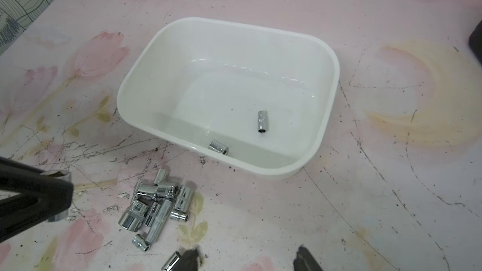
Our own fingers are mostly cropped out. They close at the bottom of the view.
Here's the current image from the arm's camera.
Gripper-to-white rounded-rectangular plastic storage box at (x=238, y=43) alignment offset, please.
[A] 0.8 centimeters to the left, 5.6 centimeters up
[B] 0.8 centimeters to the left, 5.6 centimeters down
[A] 0.8 centimeters to the left, 5.6 centimeters up
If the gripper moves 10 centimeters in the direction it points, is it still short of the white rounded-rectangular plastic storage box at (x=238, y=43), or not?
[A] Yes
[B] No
[A] Yes
